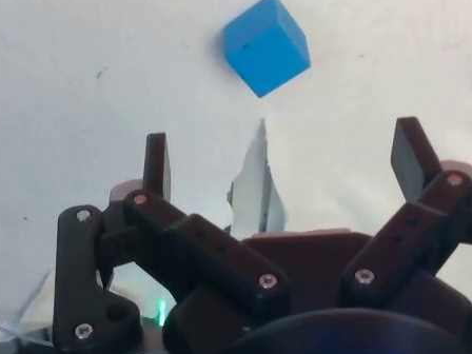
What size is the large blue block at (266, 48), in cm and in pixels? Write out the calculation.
Physical size ≈ 6.7 cm
Edges: (241, 13), (288, 79)
Apparent size = √((288 − 241)² + (79 − 13)²) = 81 px
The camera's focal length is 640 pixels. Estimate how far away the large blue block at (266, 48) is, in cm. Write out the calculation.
Depth = focal length × physical size / apparent size = 640 × 6.7 / 81 = 52.9 cm
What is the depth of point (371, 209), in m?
0.678
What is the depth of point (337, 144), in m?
0.618
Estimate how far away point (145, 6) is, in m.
0.523
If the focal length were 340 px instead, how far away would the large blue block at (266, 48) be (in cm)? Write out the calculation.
Depth = focal length × physical size / apparent size = 340 × 6.7 / 81 = 28.1 cm
